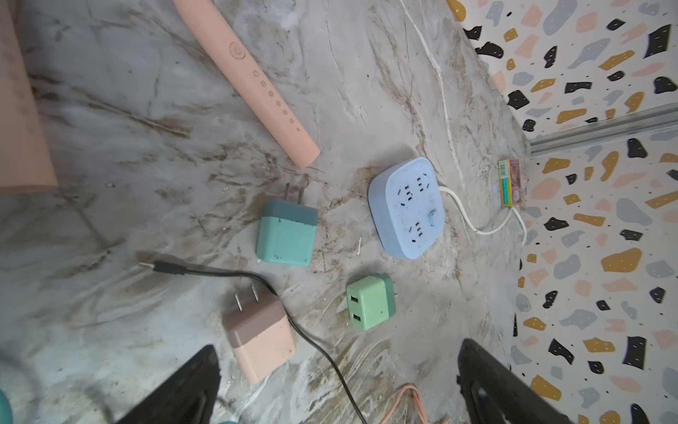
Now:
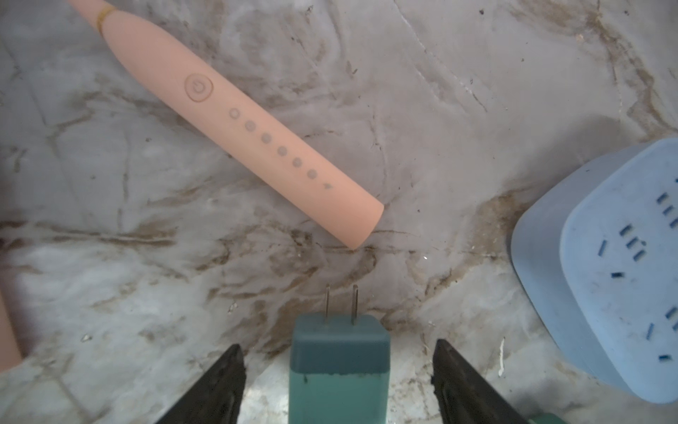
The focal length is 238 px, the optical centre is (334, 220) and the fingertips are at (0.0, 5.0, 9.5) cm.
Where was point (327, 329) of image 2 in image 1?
[288, 202]
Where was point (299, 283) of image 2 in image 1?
[267, 185]
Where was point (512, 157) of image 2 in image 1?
[372, 150]
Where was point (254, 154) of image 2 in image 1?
[259, 100]
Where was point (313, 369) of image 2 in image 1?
[283, 216]
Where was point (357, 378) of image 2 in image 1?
[303, 225]
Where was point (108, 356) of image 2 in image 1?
[128, 202]
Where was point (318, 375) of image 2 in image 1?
[285, 219]
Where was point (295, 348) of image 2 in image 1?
[272, 205]
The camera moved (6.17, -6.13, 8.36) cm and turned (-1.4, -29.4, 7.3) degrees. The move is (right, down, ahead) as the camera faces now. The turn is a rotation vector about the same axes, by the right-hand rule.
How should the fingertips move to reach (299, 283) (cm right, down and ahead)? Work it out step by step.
Same point in image 1: (267, 185)
Lens distortion: small, but non-square pixels can throw off triangulation
Depth ≈ 11.8 cm
Right of the camera ≈ -1.7 cm
Down from the camera ≈ 2.9 cm
Offset = (right, down, depth) - fingertips = (-1.7, 2.9, 11.8) - (0.0, 5.0, 9.5) = (-1.7, -2.1, 2.3) cm
Would the fingertips close on that exact spot? no
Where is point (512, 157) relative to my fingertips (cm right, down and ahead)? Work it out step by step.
Same point in image 1: (372, 150)
Lens distortion: small, but non-square pixels can throw off triangulation
Depth ≈ 13.3 cm
Right of the camera ≈ 9.9 cm
Down from the camera ≈ -3.3 cm
Offset = (right, down, depth) - fingertips = (9.9, -3.3, 13.3) - (0.0, 5.0, 9.5) = (9.9, -8.3, 3.8) cm
Would the fingertips close on that exact spot? no
